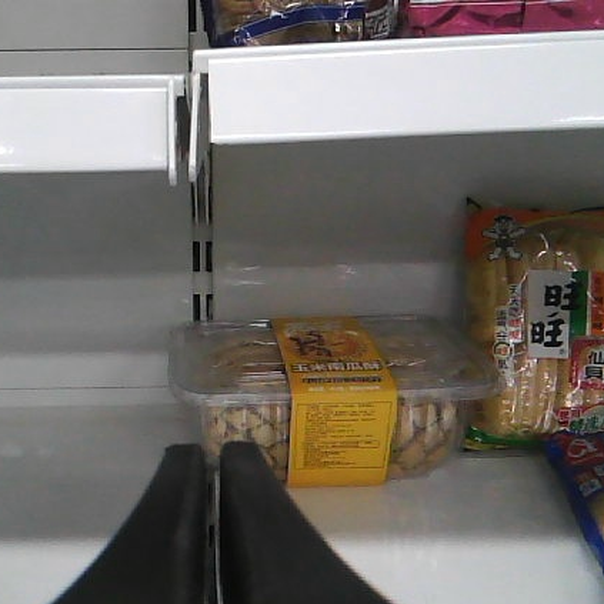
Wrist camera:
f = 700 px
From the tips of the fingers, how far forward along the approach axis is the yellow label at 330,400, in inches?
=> 13.1 in
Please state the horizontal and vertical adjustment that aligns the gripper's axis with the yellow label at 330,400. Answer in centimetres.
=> Right: 8.8 cm, down: 15.5 cm
